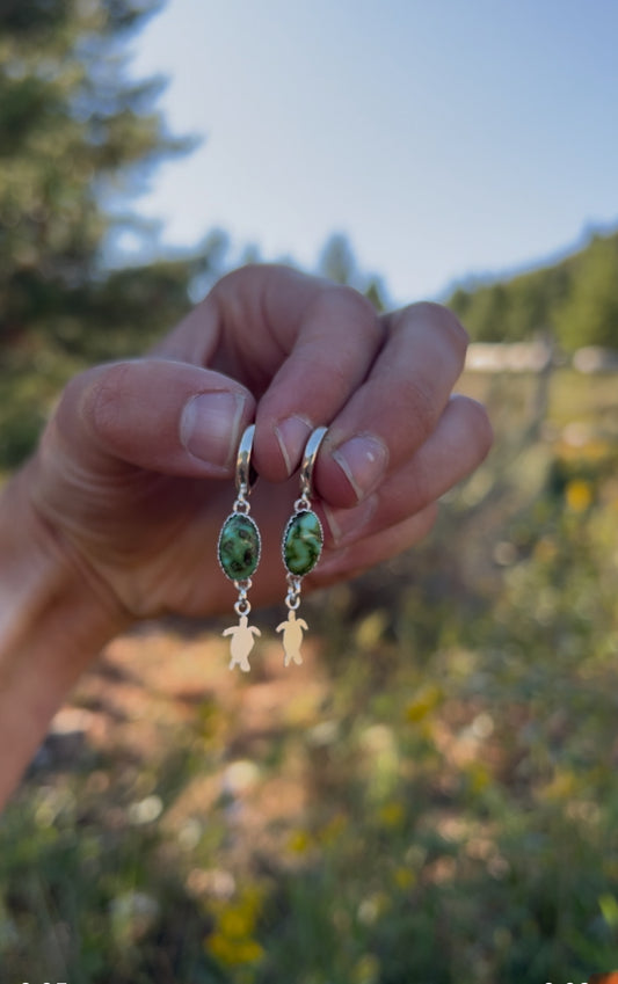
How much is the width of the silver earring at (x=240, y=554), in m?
0.008 meters

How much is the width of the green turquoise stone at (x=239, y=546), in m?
0.007 meters

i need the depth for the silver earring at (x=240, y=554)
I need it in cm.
21.5 centimeters

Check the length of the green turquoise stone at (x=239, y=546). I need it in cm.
1.2 centimeters

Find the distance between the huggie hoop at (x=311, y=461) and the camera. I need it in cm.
22.0 centimeters

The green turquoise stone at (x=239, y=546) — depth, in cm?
21.5 centimeters

